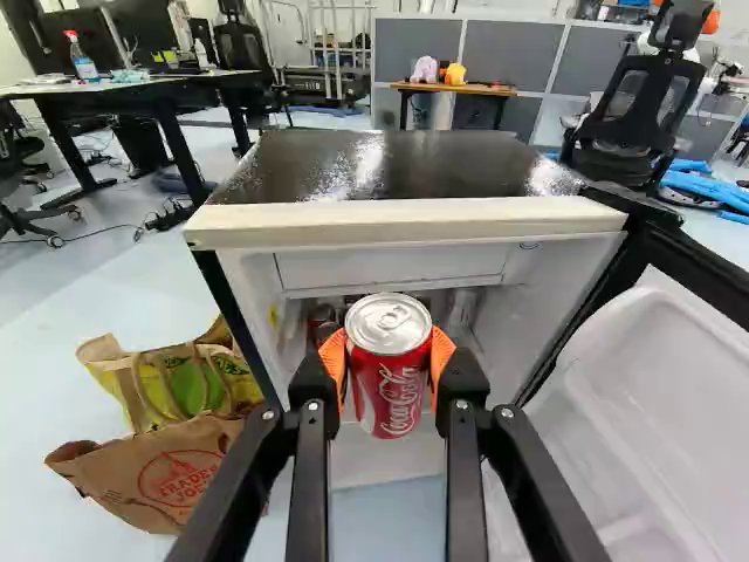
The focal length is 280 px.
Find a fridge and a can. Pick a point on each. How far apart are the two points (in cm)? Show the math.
Fridge: at (602, 322), depth ≈ 27.1 cm
Can: at (389, 324), depth ≈ 18.1 cm
Difference across the image ≈ 21.0 cm
Depth difference = 27.1 - 18.1 = 9.0 cm
Total distance = √(difference across the image² + depth difference²) = √(21.0² + 9.0²) = 22.8 cm
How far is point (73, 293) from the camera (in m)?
1.335
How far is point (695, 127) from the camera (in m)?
2.438
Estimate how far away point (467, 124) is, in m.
2.845
